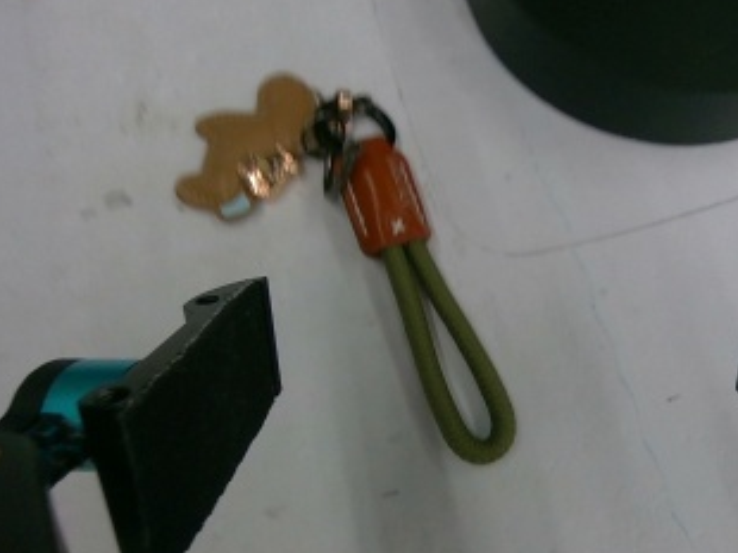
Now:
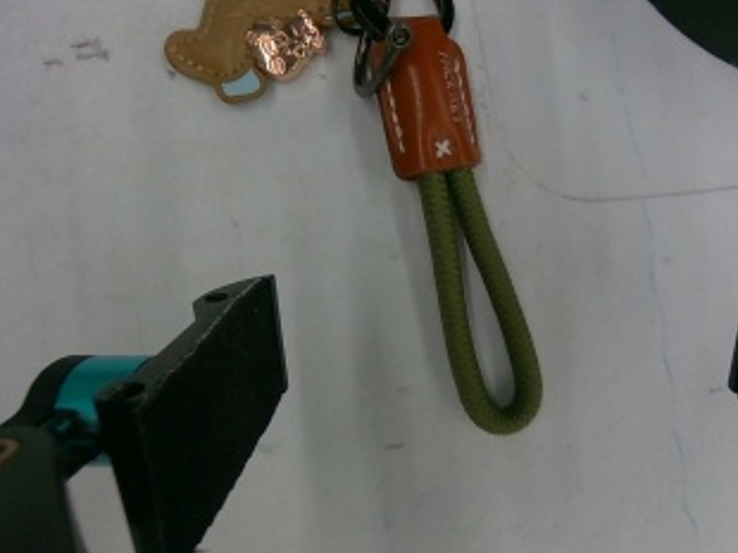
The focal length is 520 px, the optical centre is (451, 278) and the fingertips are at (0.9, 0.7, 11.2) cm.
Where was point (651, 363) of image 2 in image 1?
[609, 382]
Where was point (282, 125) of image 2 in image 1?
[269, 233]
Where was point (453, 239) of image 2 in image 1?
[416, 297]
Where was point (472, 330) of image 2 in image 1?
[444, 373]
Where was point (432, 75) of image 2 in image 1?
[383, 176]
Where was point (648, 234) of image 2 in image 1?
[583, 274]
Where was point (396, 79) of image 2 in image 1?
[355, 182]
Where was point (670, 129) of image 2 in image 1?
[582, 190]
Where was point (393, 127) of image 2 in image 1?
[357, 217]
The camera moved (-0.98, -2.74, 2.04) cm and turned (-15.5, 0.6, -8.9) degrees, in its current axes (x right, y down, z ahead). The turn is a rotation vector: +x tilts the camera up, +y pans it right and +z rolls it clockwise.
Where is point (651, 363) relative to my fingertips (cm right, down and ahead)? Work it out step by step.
Match in image 1: (609, 382)
Lens distortion: small
With the camera's turn undone = (609, 382) rotated by (15.5, -0.6, 8.9) degrees = (593, 262)
Shift in y = 262 - 363 = -101 px
Pixels from centre = 262 - 278 = -16 px
Depth = (focal length · move down - pixels from centre · move ahead) / shift = (520 · (-2.74) - (-16) · 2.04) / (-101) = (-1424.8 - (-32.64)) / (-101) = -1392.16 / (-101) = 13.8 cm
Right of the camera = (x - centre x) · depth / focal length = (651 - 451) · 13.8 / 520 = 5.3 cm
Down from the camera = (y - centre y) · depth / focal length = (363 - 278) · 13.8 / 520 = 2.3 cm
From the fingertips = (right, down, depth) - fingertips = (5.3, 2.3, 13.8) - (0.9, 0.7, 11.2) = (4.4, 1.6, 2.6) cm
Is that point where the fingertips would close? no
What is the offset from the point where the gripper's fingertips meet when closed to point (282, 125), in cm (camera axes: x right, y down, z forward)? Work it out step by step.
Match in image 1: (269, 233)
Lens distortion: small
With the camera's turn undone = (269, 233) rotated by (15.5, -0.6, 8.9) degrees = (271, 53)
Shift in y = 53 - 125 = -72 px
Pixels from centre = 53 - 278 = -225 px
Depth = (focal length · move down - pixels from centre · move ahead) / shift = (520 · (-2.74) - (-225) · 2.04) / (-72) = (-1424.8 - (-459)) / (-72) = -965.8 / (-72) = 13.4 cm
Right of the camera = (x - centre x) · depth / focal length = (282 - 451) · 13.4 / 520 = -4.4 cm
Down from the camera = (y - centre y) · depth / focal length = (125 - 278) · 13.4 / 520 = -3.9 cm
From the fingertips = (right, down, depth) - fingertips = (-4.4, -3.9, 13.4) - (0.9, 0.7, 11.2) = (-5.3, -4.6, 2.2) cm
Is that point where the fingertips would close? no
